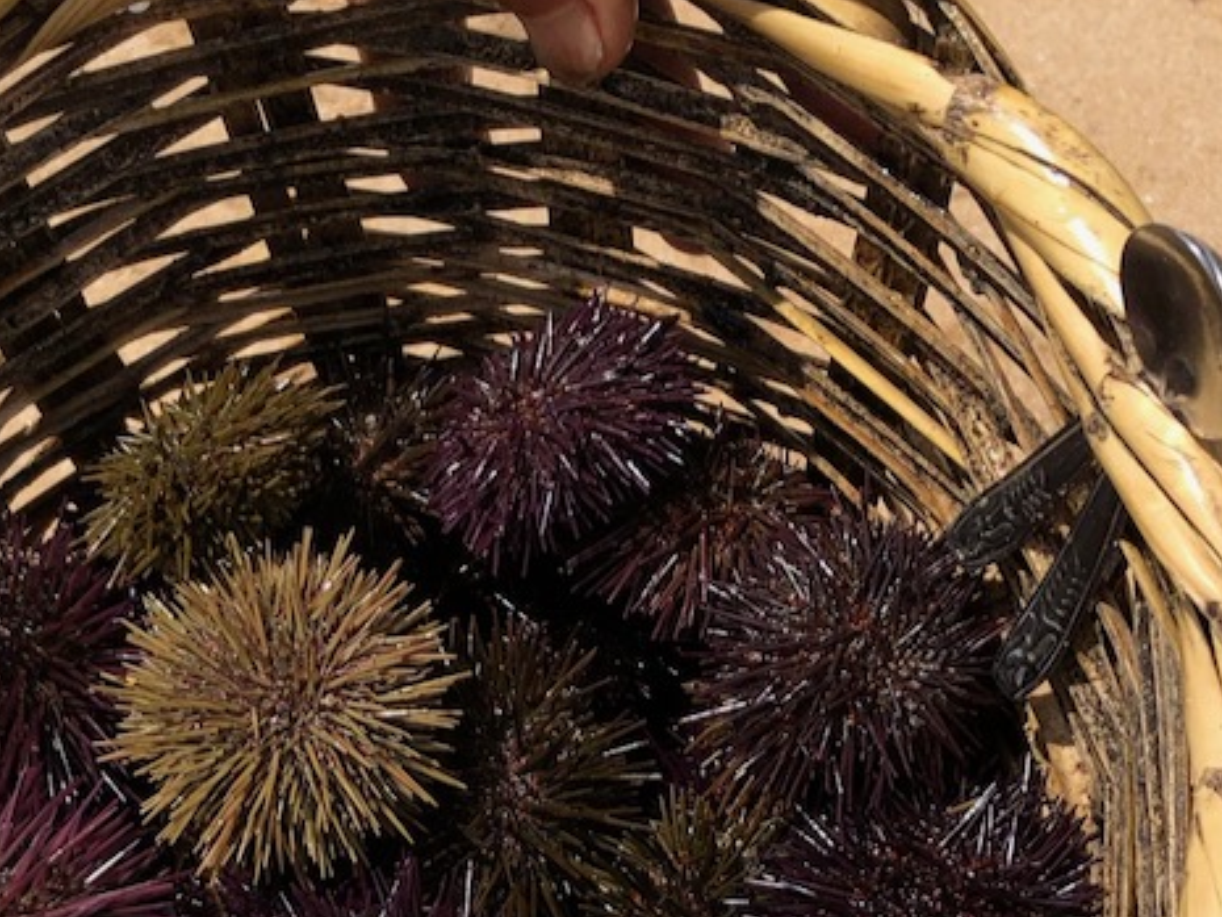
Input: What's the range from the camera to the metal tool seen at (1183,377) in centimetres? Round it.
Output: Approximately 59 cm.
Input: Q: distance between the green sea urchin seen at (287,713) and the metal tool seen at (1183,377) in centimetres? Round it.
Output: That's roughly 21 cm.
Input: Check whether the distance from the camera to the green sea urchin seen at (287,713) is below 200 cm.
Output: yes
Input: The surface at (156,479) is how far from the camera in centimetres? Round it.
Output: Its depth is about 74 cm.
